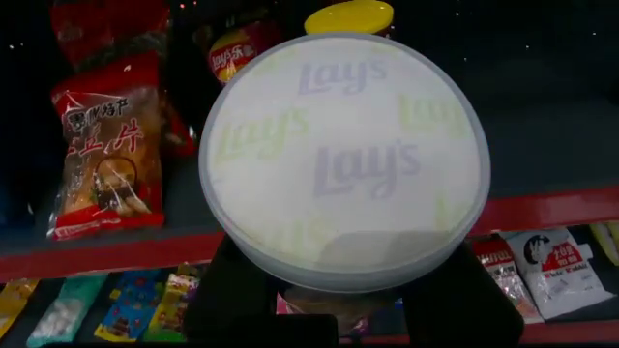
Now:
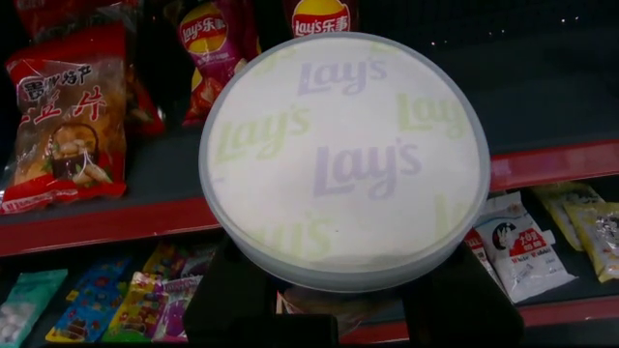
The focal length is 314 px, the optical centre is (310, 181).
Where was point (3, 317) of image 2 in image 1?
[56, 311]
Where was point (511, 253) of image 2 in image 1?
[543, 268]
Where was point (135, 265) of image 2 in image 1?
[170, 266]
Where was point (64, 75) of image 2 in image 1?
[103, 107]
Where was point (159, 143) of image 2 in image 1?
[192, 168]
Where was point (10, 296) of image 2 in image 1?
[61, 292]
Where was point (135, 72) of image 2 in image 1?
[168, 96]
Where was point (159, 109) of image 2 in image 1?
[190, 130]
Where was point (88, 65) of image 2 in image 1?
[125, 97]
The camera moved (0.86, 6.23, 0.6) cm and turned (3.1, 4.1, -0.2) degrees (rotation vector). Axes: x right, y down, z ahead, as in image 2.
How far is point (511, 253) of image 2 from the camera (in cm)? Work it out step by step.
Match in image 1: (543, 268)
Lens distortion: small
With the camera's turn undone = (543, 268) rotated by (-3.1, -4.1, 0.2) degrees = (513, 283)
Parallax in y = 283 - 253 = 30 px
Pixels from centre = 283 - 181 = 102 px
Depth = (focal length * move down - pixels from centre * move ahead) / parallax = (314 * 6.23 - 102 * 0.6) / 30 = (1956.22 - 61.2) / 30 = 1895.02 / 30 = 63.2 cm
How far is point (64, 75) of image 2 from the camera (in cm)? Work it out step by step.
Match in image 1: (103, 107)
Lens distortion: small
With the camera's turn undone = (103, 107) rotated by (-3.1, -4.1, 0.2) degrees = (72, 121)
Parallax in y = 121 - 75 = 46 px
Pixels from centre = 121 - 181 = -60 px
Depth = (focal length * move down - pixels from centre * move ahead) / parallax = (314 * 6.23 - (-60) * 0.6) / 46 = (1956.22 - (-36)) / 46 = 1992.22 / 46 = 43.3 cm
